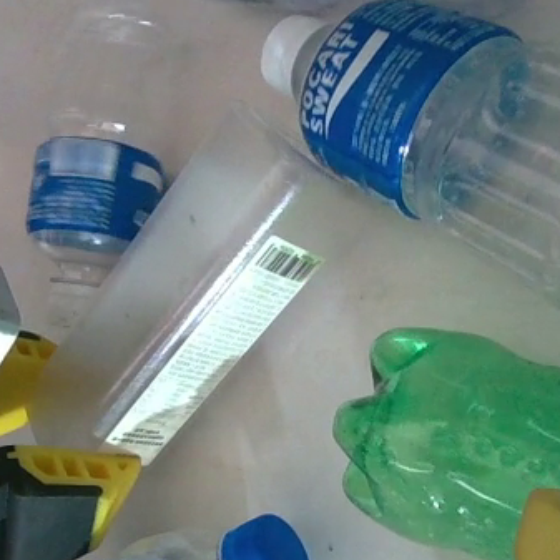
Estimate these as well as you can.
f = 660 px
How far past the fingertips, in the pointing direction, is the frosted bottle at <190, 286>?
roughly 141 mm

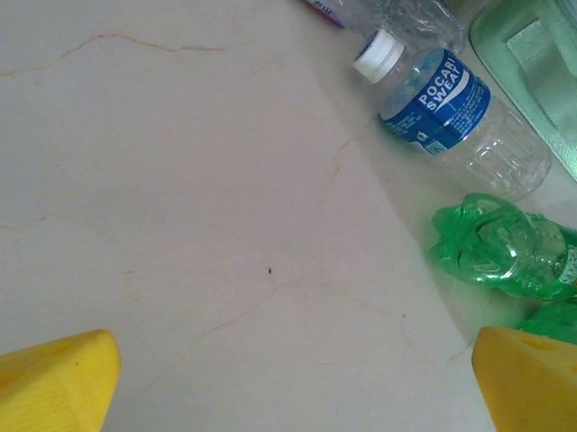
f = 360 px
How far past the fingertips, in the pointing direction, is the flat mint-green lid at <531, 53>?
roughly 316 mm

